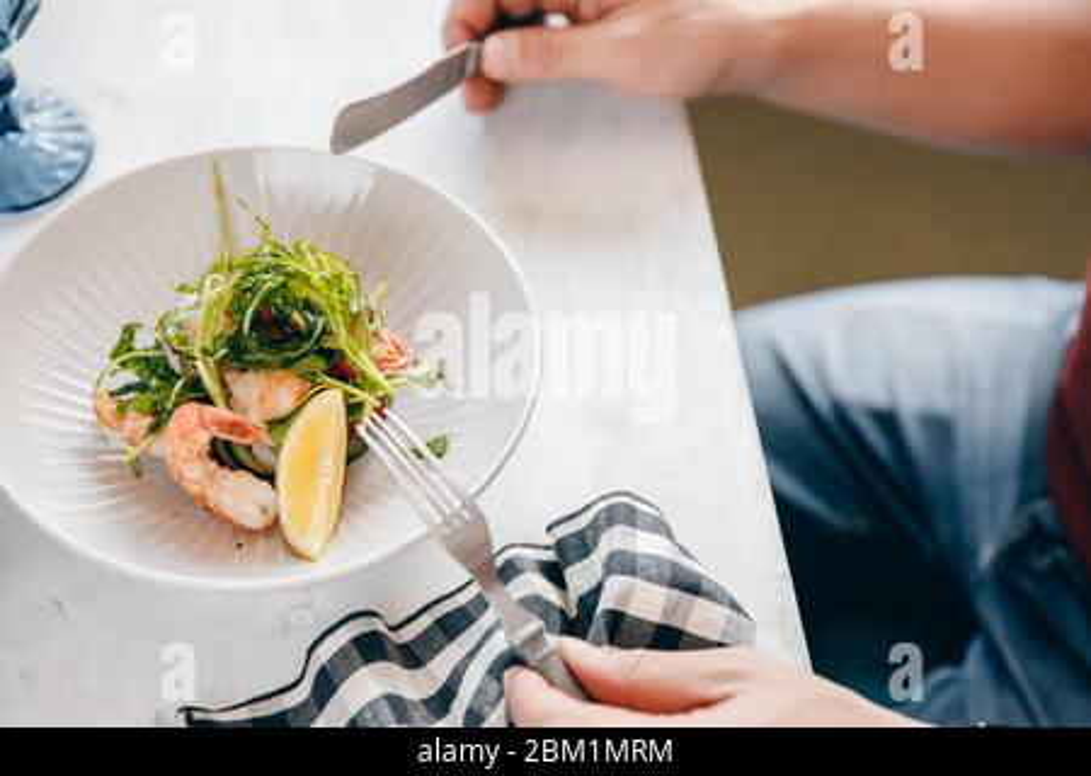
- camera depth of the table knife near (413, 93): 1.004 m
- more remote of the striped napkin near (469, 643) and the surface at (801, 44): The surface at (801, 44)
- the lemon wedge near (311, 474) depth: 0.845 m
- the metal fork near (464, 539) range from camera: 0.809 m
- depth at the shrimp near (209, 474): 0.834 m
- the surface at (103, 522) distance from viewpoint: 0.836 m
